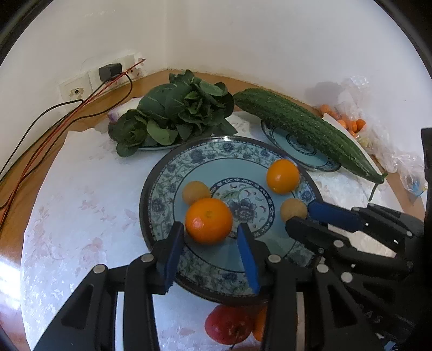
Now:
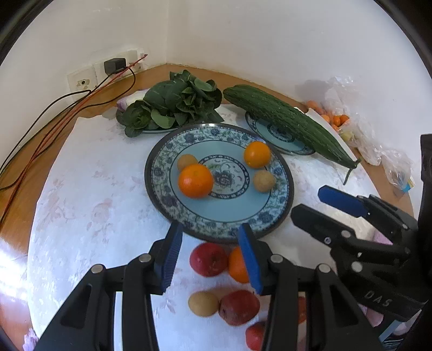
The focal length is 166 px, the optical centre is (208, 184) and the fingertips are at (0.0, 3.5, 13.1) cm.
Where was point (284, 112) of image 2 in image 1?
[307, 121]
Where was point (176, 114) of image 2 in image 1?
[178, 125]
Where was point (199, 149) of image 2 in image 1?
[210, 171]
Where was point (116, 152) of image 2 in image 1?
[107, 176]
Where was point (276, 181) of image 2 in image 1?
[306, 209]
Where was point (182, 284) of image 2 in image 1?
[195, 347]
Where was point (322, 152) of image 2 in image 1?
[349, 166]
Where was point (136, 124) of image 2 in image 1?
[130, 140]
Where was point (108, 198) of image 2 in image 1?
[97, 237]
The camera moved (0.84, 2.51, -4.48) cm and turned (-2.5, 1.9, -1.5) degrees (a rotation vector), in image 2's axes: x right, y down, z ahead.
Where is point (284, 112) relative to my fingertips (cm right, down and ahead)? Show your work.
Match in image 1: (307, 121)
Lens distortion: too large to triangulate
Depth by eye ≈ 23.2 cm
Right of the camera ≈ 12.4 cm
Down from the camera ≈ -11.7 cm
From the fingertips = (right, down, depth) - fingertips = (12.4, -11.7, 23.2) - (0.0, 3.5, 13.1) = (12.4, -15.2, 10.1) cm
Between the fingers? no
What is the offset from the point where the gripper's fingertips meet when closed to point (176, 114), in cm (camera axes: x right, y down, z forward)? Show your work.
Match in image 1: (178, 125)
Lens distortion: small
With the camera's turn undone = (178, 125) rotated by (2.5, -1.9, 1.5) degrees = (173, 115)
Shift in x = 173 - 176 = -3 px, too small to triangulate
Depth by eye ≈ 21.8 cm
Right of the camera ≈ -4.7 cm
Down from the camera ≈ -10.0 cm
From the fingertips = (right, down, depth) - fingertips = (-4.7, -10.0, 21.8) - (0.0, 3.5, 13.1) = (-4.7, -13.5, 8.7) cm
Between the fingers? no
